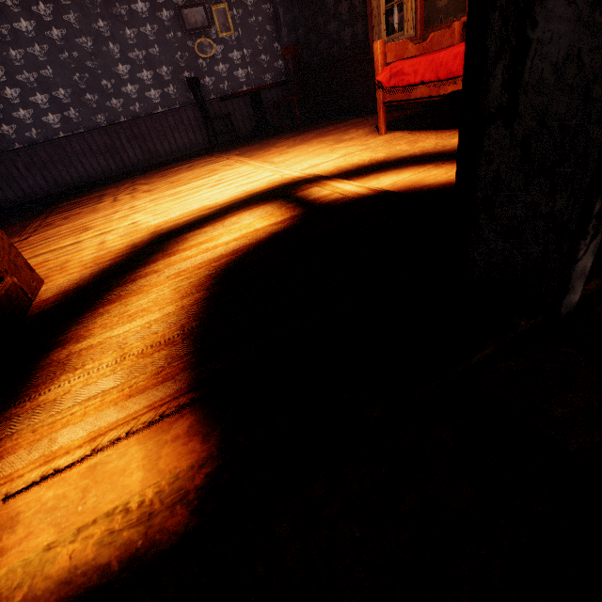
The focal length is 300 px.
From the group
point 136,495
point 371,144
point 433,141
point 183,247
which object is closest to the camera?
point 136,495

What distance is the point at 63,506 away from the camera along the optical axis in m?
0.64

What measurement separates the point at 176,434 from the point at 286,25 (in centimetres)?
852

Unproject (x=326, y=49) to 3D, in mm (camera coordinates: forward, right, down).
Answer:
(5688, 489, -4754)

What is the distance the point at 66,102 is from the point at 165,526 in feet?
26.7

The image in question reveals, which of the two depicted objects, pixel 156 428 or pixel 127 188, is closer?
pixel 156 428

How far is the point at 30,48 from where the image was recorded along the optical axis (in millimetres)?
5402

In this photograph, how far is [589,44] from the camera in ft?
1.60

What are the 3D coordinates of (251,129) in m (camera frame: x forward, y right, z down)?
(7.50, -1.23, -4.28)

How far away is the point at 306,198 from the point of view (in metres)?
1.94

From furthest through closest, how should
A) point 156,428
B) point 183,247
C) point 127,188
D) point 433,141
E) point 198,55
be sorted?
1. point 198,55
2. point 127,188
3. point 433,141
4. point 183,247
5. point 156,428

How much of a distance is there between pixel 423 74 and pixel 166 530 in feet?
11.1

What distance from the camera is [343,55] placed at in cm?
536

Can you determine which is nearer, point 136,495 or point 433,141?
point 136,495

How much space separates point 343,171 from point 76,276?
1.98 m

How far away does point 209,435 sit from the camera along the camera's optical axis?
71 cm

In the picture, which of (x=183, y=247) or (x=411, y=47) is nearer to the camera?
(x=183, y=247)

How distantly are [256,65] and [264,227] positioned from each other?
7391 mm

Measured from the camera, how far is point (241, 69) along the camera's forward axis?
22.6ft

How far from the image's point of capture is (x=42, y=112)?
5.82 metres

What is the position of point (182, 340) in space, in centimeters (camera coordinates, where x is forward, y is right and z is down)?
(98, -39, 13)

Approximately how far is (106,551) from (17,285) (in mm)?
1472

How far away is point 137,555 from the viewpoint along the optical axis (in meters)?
0.49
